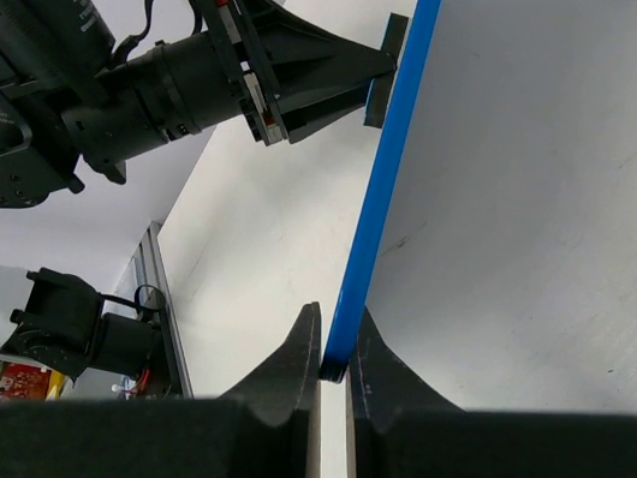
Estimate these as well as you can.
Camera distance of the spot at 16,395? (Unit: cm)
I'd estimate 222 cm.
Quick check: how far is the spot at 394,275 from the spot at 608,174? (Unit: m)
Close to 0.13 m.
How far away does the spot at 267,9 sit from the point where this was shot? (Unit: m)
0.30 m.
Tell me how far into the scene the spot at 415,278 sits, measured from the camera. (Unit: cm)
The depth is 27 cm.
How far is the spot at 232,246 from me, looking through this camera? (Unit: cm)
It's about 50 cm away.
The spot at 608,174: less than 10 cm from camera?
nope
